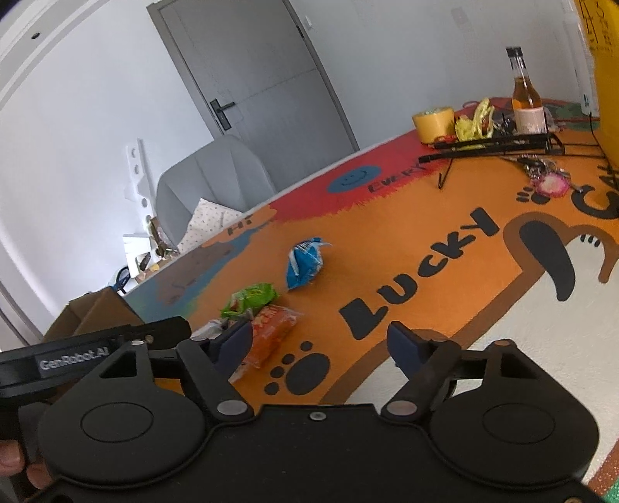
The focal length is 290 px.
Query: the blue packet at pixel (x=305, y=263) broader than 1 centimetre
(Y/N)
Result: Y.
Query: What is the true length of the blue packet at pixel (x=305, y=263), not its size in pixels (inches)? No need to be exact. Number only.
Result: 2
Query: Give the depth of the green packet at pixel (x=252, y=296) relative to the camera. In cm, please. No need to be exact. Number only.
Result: 25
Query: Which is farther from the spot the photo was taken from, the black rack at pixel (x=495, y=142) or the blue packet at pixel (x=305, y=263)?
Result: black rack
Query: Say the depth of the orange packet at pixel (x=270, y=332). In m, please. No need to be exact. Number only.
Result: 0.21
